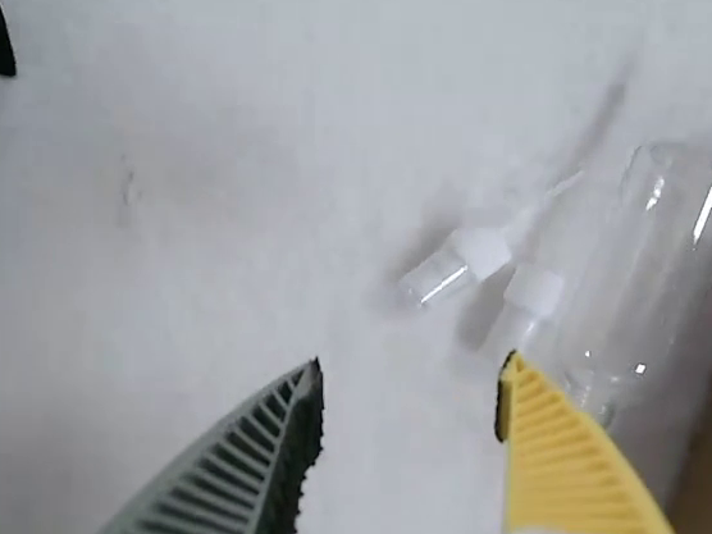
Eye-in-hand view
depth from camera for the surface at (123, 41)
A rough figure will do.

253 mm

What distance is the surface at (638, 226) from the camera at? A rough figure will do.

245 mm

Looking at this photo, what's the depth of the surface at (419, 46)? A rough figure will do.

253 mm

